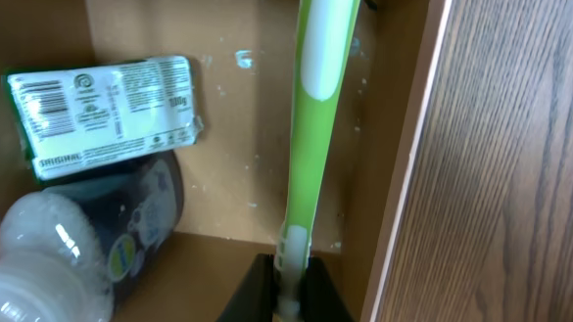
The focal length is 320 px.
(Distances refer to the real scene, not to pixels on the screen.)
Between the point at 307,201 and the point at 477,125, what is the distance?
0.173 m

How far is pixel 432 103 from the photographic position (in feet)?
0.652

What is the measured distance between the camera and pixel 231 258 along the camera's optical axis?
231 mm

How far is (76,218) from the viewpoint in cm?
14.1

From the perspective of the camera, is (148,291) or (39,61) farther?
(148,291)

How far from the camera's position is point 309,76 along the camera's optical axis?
63 mm

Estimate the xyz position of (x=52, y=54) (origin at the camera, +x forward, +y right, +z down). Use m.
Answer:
(0.175, -0.131, -0.060)

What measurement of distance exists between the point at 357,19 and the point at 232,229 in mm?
173

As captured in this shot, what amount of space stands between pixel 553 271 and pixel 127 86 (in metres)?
0.317

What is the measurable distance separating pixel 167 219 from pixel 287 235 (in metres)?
0.162

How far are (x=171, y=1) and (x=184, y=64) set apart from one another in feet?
0.135

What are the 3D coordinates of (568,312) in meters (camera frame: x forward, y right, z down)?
(0.250, 0.222, 0.119)

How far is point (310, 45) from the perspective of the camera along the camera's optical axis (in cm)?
6.1

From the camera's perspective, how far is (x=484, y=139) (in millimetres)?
204

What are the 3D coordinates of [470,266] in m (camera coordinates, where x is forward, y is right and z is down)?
(0.243, 0.141, 0.081)

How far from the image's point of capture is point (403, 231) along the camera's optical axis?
23.8 centimetres

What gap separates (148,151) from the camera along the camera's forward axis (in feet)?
0.605

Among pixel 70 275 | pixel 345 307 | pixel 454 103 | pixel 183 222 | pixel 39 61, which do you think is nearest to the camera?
pixel 345 307

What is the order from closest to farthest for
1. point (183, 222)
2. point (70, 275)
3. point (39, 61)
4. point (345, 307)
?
point (345, 307) < point (70, 275) < point (39, 61) < point (183, 222)

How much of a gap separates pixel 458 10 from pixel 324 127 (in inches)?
6.28

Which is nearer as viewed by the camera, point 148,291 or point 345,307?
point 345,307

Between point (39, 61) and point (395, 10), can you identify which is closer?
point (395, 10)

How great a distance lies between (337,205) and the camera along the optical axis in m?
0.232
